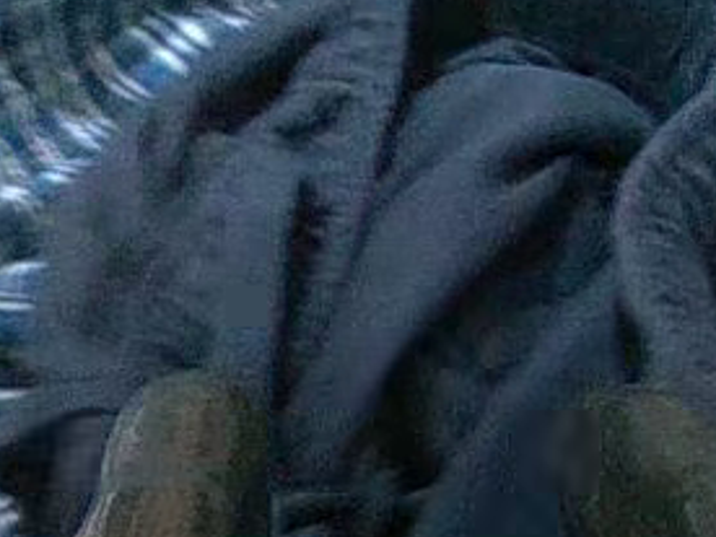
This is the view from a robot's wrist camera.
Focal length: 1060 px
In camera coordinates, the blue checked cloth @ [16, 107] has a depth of 11.3 inches.
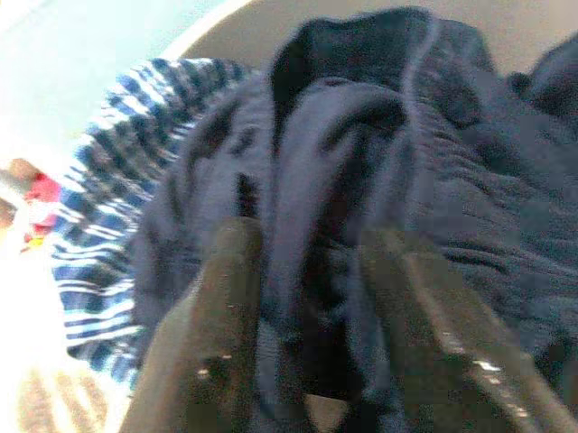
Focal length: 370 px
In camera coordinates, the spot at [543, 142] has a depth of 6.0 inches.
